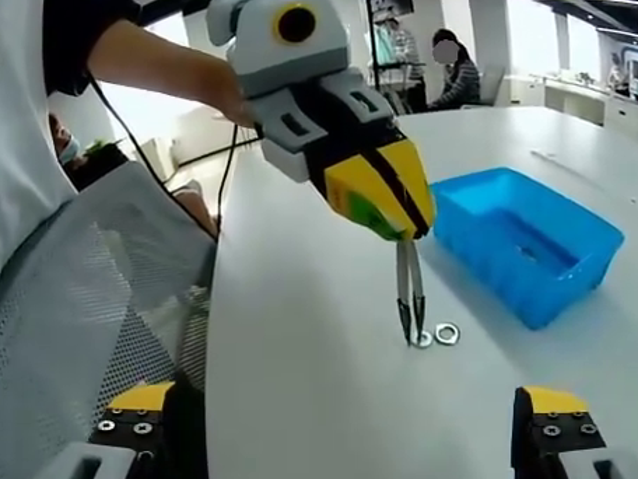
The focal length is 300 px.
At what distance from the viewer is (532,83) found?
2156 mm

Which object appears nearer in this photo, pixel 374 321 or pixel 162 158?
pixel 374 321

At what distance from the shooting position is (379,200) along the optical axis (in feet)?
0.41

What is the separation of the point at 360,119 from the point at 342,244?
17.0 centimetres

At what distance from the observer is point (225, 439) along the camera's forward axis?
0.15m

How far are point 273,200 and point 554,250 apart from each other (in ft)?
1.23

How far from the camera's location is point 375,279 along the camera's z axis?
25.2cm

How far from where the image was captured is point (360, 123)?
0.15m

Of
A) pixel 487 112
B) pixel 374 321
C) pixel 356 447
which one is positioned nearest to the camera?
pixel 356 447

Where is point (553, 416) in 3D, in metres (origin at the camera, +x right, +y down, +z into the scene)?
(0.075, 0.057, 0.060)

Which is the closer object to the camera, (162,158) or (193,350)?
(193,350)

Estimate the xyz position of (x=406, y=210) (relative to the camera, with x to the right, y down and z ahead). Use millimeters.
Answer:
(39, -13, 129)

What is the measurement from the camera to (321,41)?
0.502 feet

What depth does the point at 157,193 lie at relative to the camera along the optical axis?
0.31m

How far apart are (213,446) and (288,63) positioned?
24.1cm

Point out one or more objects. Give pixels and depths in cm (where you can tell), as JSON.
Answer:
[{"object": "thin metal tweezers", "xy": [409, 290]}, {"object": "blue plastic container", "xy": [532, 248], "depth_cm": 23.3}, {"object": "white worktop", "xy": [321, 448], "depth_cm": 13.8}]

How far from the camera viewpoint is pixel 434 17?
10.295 feet

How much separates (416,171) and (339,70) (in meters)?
0.10
